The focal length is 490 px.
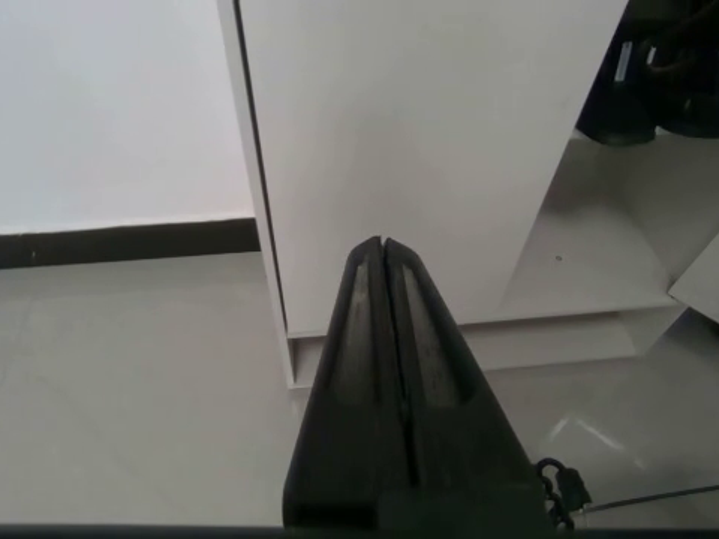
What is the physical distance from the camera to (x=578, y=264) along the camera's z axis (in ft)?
1.748

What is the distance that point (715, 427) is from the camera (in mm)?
559

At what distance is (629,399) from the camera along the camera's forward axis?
57.6cm

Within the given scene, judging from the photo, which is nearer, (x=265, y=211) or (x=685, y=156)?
(x=265, y=211)

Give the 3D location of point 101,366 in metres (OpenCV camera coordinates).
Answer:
(-0.308, 0.115, 0.566)

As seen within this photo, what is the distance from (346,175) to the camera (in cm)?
32.8

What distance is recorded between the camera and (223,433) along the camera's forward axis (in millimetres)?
527

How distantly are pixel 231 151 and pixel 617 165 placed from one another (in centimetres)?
46.7

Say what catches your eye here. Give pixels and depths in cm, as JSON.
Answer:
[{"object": "floor", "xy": [90, 373], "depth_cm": 55.9}]

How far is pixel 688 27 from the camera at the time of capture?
337mm

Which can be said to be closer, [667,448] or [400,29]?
[400,29]

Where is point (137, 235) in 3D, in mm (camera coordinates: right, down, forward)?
(-289, -44, 622)

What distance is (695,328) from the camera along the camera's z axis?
2.079 ft

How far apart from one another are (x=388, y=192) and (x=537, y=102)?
0.109 metres

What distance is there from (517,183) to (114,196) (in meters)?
0.474

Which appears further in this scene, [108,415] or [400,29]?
[108,415]

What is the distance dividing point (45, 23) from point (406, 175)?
0.380m

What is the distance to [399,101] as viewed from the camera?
29.1 cm
